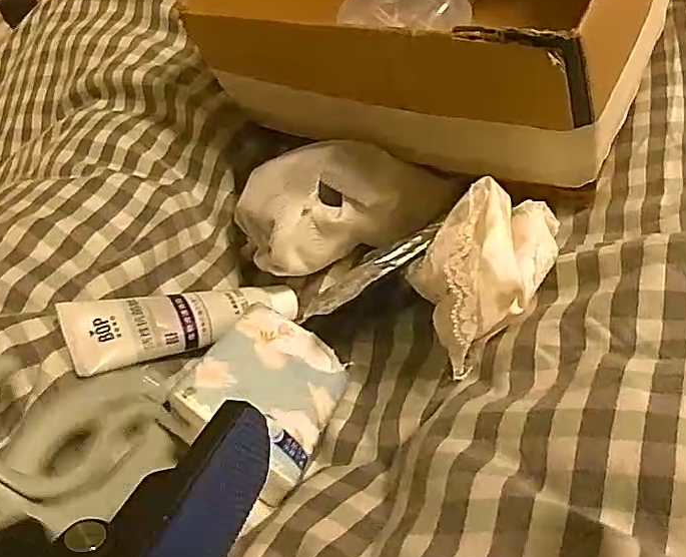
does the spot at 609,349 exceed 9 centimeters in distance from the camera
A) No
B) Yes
B) Yes
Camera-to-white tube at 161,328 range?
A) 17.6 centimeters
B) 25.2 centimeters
B) 25.2 centimeters
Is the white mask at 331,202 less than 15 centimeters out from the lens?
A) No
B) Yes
A) No
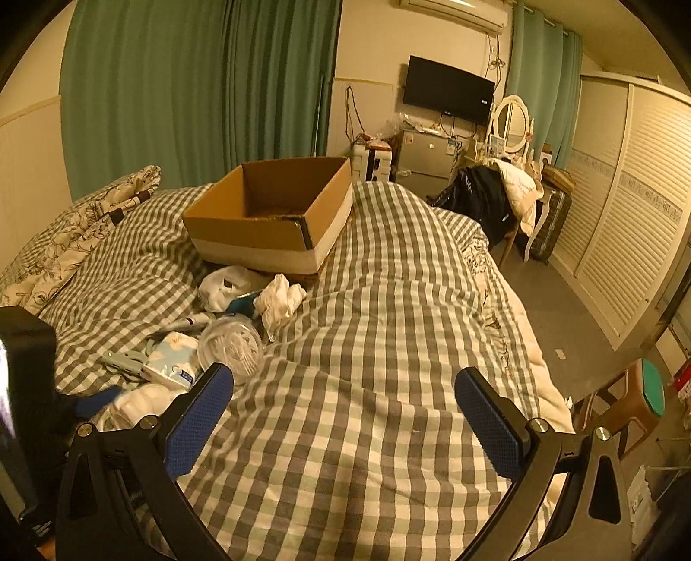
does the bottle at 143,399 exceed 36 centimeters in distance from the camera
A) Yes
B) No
B) No
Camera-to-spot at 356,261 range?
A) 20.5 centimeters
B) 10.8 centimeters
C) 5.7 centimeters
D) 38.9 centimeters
D) 38.9 centimeters
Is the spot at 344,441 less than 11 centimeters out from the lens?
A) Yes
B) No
B) No
